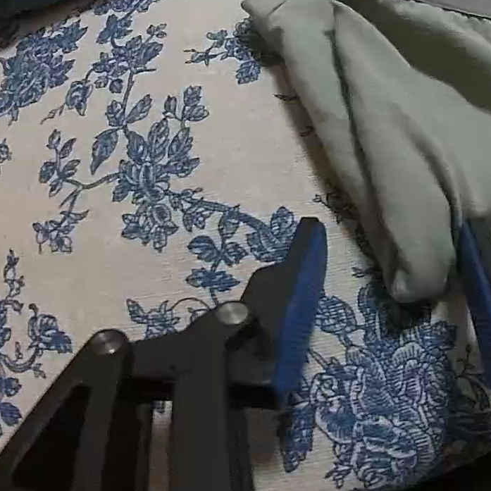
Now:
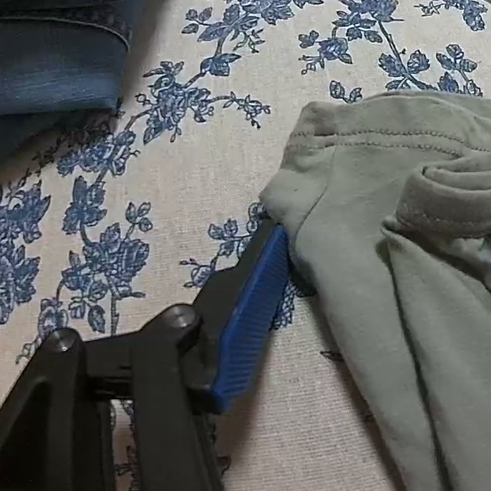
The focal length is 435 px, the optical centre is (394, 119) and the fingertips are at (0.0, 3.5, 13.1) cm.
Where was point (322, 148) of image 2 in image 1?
out of view
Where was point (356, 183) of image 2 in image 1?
[309, 2]
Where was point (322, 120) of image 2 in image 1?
out of view
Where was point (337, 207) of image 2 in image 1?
[296, 12]
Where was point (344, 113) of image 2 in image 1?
out of view
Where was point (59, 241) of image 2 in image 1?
[93, 48]
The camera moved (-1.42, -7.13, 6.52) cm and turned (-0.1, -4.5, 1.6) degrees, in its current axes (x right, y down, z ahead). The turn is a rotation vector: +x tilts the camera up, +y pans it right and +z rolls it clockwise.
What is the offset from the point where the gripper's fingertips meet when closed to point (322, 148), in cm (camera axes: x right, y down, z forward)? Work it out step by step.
Match in image 1: out of view, so can't triangulate
Depth ≈ 13.4 cm
Right of the camera = (x − centre x) × depth ÷ focal length = (322 − 394) × 13.4 ÷ 435 = -2.2 cm
Down from the camera = (y − centre y) × depth ÷ focal length = (148 − 119) × 13.4 ÷ 435 = 0.9 cm
From the fingertips = (right, down, depth) − fingertips = (-2.2, 0.9, 13.4) − (0.0, 3.5, 13.1) = (-2.2, -2.6, 0.3) cm
If I closed now, would that point be between the fingertips? no
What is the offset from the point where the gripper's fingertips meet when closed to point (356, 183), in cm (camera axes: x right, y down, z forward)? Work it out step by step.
Match in image 1: (309, 2)
Lens distortion: small
Without the rotation = (309, 2) rotated by (0.1, 4.5, -1.6) degrees = (341, 5)
Shift in y = 5 − 183 = -178 px
Pixels from centre = 5 − 119 = -114 px
Depth = (focal length × move down − pixels from centre × move ahead) ÷ shift = (435 × (-7.13) − (-114) × 6.52) ÷ (-178) = (-3101.55 − (-743.28)) ÷ (-178) = -2358.27 ÷ (-178) = 13.2 cm
Right of the camera = (x − centre x) × depth ÷ focal length = (356 − 394) × 13.2 ÷ 435 = -1.2 cm
Down from the camera = (y − centre y) × depth ÷ focal length = (183 − 119) × 13.2 ÷ 435 = 1.9 cm
From the fingertips = (right, down, depth) − fingertips = (-1.2, 1.9, 13.2) − (0.0, 3.5, 13.1) = (-1.2, -1.6, 0.1) cm
If I closed now, would that point be between the fingertips? maybe
